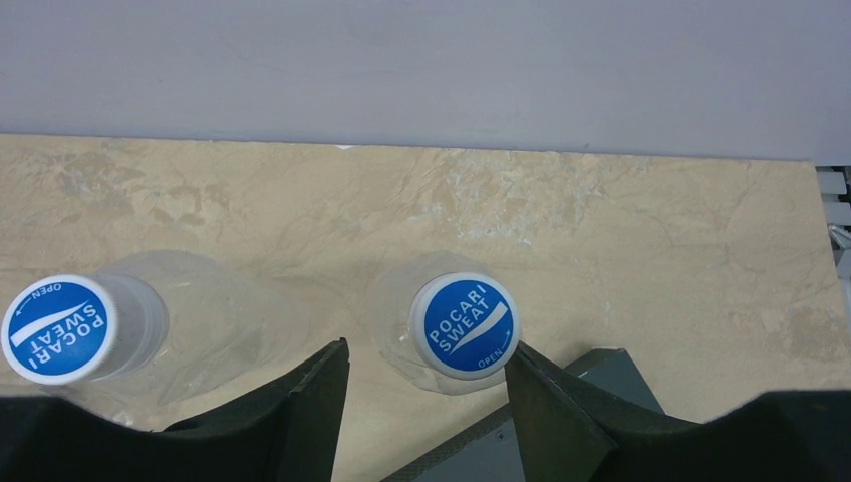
Prompt: Dragging the mouse pointer from the blue cap seen at [60, 330] to the blue-white cap seen at [465, 316] in this image, which way would it move, right or left?
Response: right

Prompt: Moving a pointer rightward across the image, is the blue cap seen at [60, 330] reached after the blue-white cap seen at [465, 316]?
Response: no

Prompt: If grasping right here misses the bottle seen at [131, 335], should the retry be further to the right or left in the camera view?
Response: left

